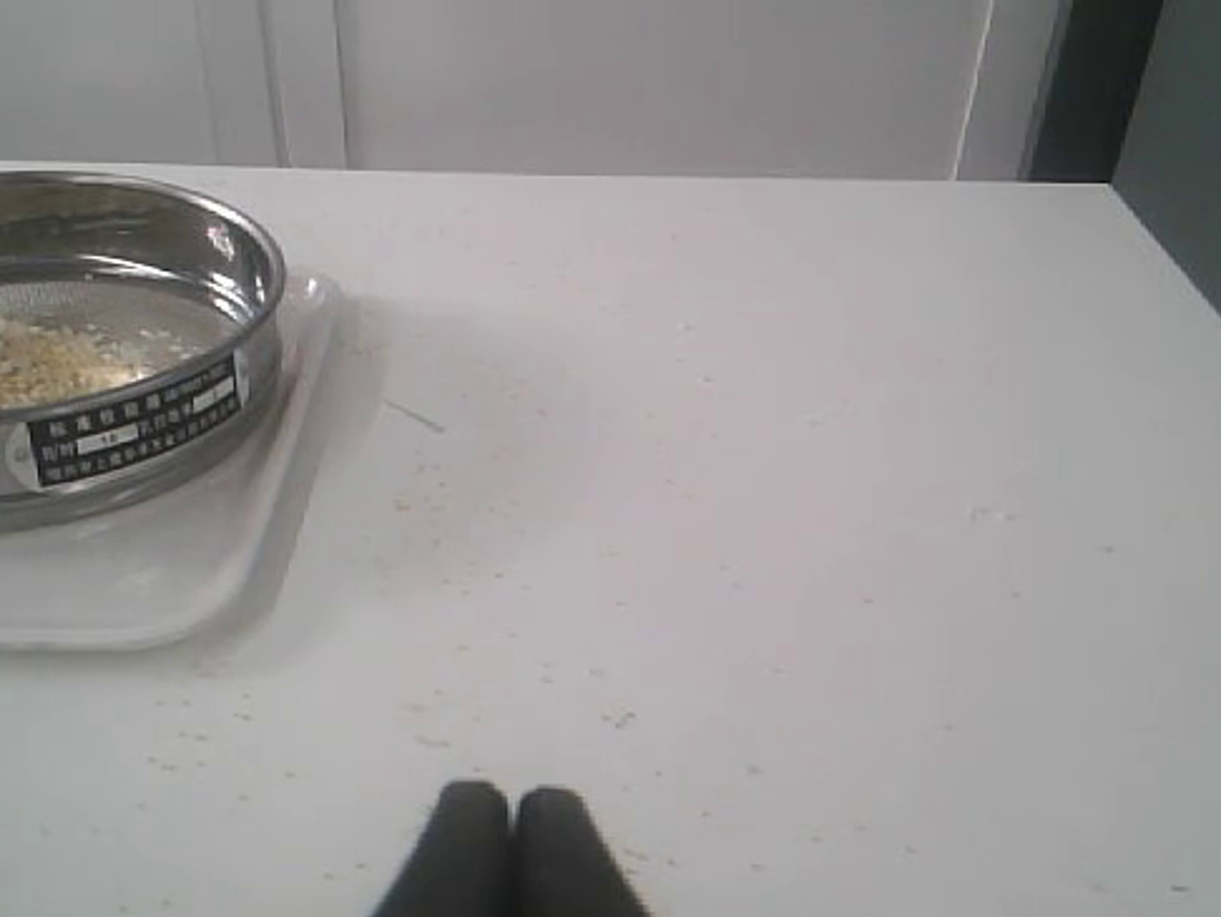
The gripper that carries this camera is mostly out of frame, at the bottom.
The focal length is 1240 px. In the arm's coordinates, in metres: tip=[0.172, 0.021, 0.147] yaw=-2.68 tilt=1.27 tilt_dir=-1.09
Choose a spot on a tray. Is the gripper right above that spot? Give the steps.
Tray: at (16, 591)
Going straight down, the gripper lands: below the picture
Gap right in the picture: about -0.166 m
Gap up in the picture: about 0.238 m
Picture right, in the arm's axes = (cos(yaw), sin(yaw)) = (cos(-2.68), sin(-2.68)) = (-0.895, -0.445)
Picture up, in the arm's axes = (-sin(yaw), cos(yaw)) = (0.445, -0.895)
Move = gap right * picture right + gap up * picture up = -0.166 * (-0.895, -0.445) + 0.238 * (0.445, -0.895) = (0.254, -0.139) m
Goal = tip + move = (0.172, 0.021) + (0.254, -0.139) = (0.426, -0.118) m
Distance to move = sqrt(0.254^2 + (-0.139)^2) = 0.290 m
Lined up (within 0.02 m)? 0.290 >= 0.02, so no
